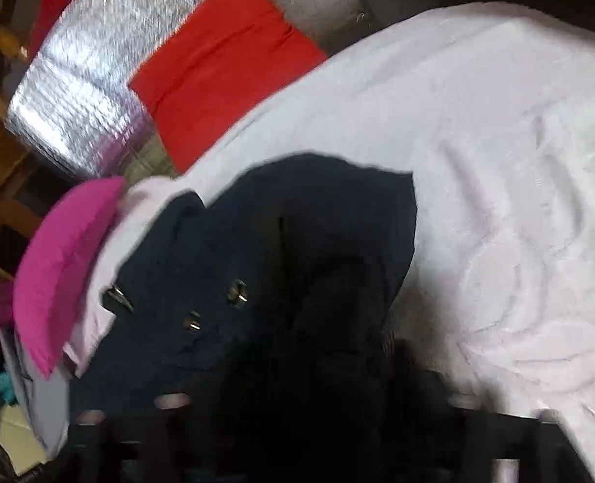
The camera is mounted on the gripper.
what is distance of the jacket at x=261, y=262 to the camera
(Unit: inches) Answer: about 6 in
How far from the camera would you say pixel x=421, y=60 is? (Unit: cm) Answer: about 27 cm
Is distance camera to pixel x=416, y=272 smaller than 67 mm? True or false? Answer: false
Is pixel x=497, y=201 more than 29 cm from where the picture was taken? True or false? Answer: false
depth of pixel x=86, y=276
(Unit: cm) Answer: about 46 cm
